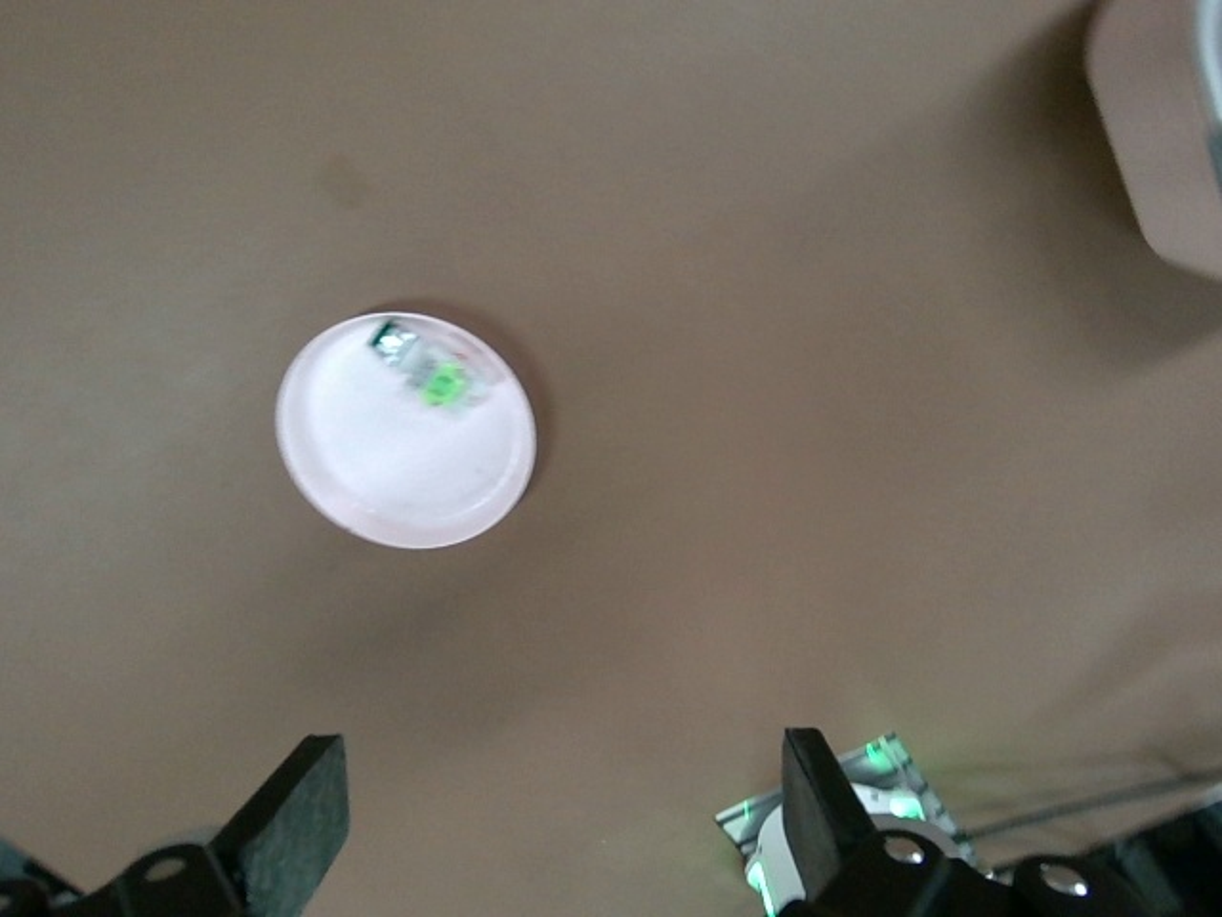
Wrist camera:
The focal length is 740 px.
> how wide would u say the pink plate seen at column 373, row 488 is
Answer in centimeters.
I'd put it at 18.9 cm.
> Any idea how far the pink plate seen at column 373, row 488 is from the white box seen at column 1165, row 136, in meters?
That's roughly 0.562 m.
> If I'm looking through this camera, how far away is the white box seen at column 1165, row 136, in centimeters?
41.6 cm from the camera.
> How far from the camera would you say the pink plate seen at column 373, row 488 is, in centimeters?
I'd estimate 57.3 cm.
